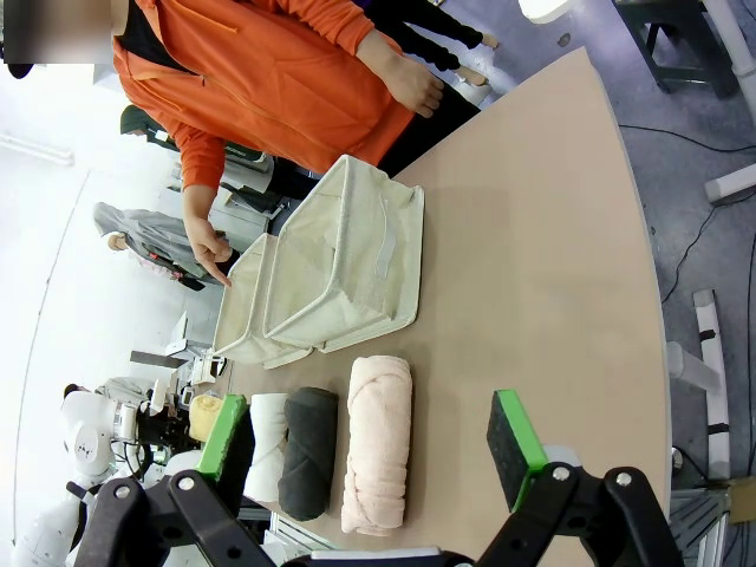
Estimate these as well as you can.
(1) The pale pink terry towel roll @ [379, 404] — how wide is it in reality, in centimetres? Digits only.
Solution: 7.0
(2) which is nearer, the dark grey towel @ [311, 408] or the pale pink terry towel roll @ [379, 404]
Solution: pale pink terry towel roll
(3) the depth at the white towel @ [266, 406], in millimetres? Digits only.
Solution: 782
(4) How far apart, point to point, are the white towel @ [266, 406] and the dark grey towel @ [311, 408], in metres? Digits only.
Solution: 0.190
